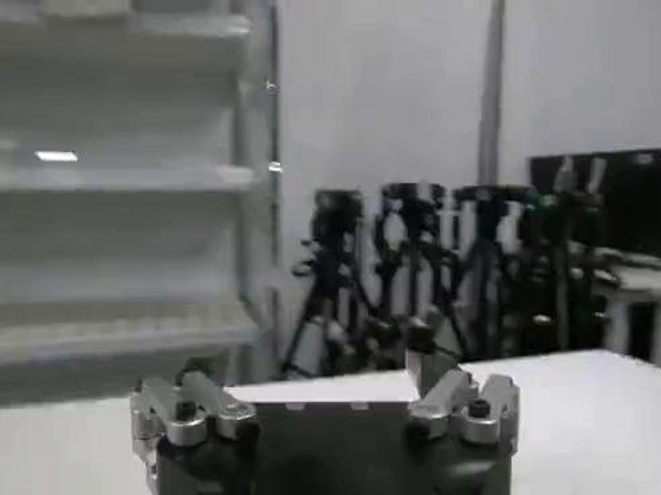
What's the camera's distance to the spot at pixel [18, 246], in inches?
~46.1 inches
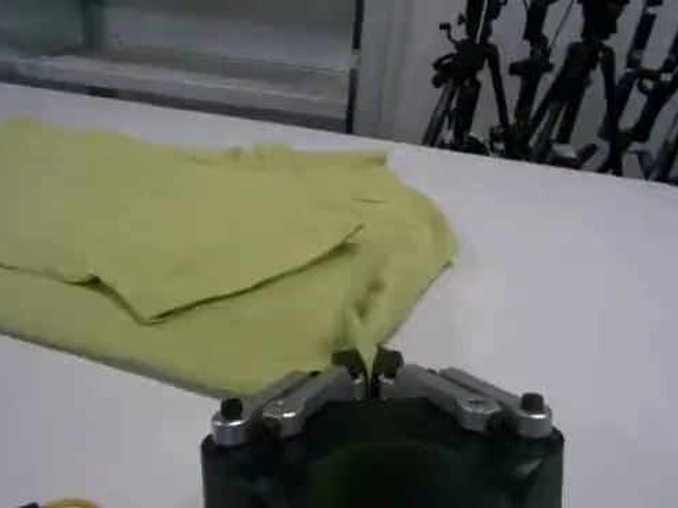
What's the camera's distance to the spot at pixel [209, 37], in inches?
~56.5 inches
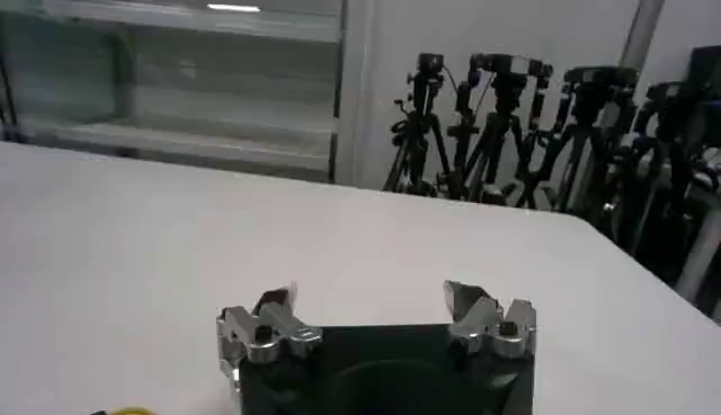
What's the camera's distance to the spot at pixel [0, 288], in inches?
~12.2 inches
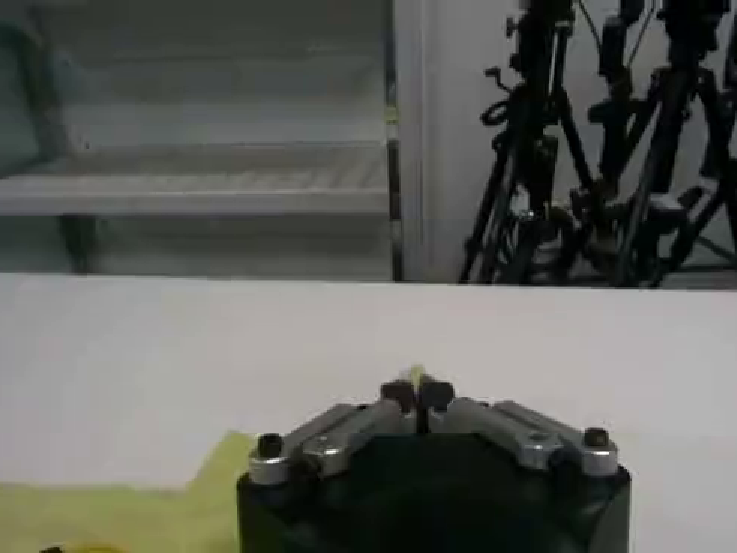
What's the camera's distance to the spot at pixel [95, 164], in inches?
~47.5 inches
